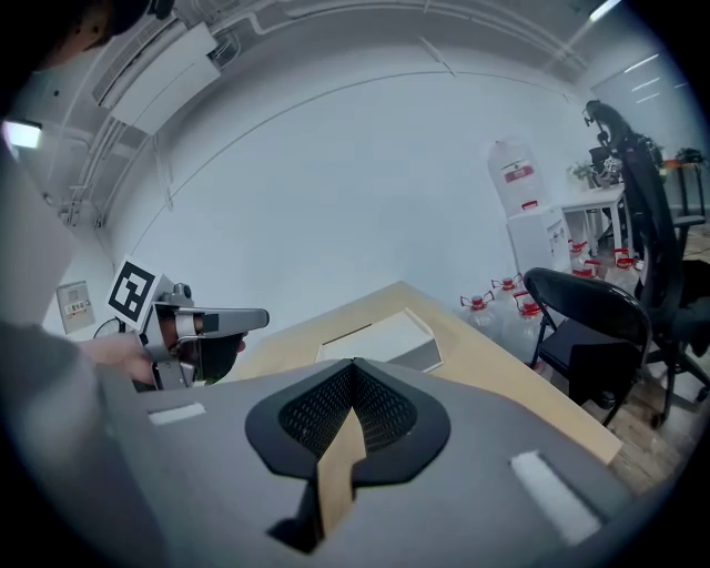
point (405, 354) depth: 10.8 inches
viewer distance to the box at (384, 336): 13.7 inches
point (328, 232) distance from lens: 36.8 inches
point (352, 124) depth value: 32.7 inches
